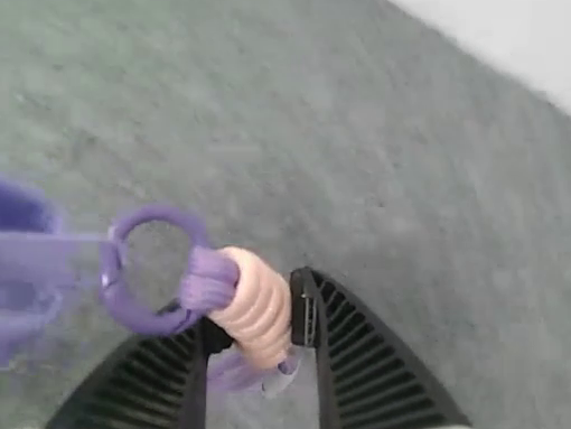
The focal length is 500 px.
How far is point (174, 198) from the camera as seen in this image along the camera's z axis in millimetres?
269

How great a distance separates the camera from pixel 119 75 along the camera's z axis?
28.1cm

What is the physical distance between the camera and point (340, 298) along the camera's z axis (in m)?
0.117

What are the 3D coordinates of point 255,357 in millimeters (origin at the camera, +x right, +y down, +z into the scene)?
(-7, 33, 118)

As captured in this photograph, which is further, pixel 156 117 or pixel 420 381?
pixel 156 117

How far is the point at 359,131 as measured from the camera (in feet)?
1.031

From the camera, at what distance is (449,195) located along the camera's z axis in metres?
0.318

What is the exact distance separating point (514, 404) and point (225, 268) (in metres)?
0.253

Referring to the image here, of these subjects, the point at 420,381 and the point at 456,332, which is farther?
the point at 456,332

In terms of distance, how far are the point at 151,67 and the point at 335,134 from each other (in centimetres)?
11.4

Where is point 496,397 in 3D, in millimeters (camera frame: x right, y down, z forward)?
(120, 103, 286)

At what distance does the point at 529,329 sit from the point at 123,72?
0.282 m

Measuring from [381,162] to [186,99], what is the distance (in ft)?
0.403

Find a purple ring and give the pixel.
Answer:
[151,267]

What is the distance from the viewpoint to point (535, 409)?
0.291 meters

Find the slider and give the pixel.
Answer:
(5,267)

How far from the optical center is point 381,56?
1.106 feet

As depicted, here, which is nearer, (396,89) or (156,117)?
(156,117)

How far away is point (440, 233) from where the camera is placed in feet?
1.011
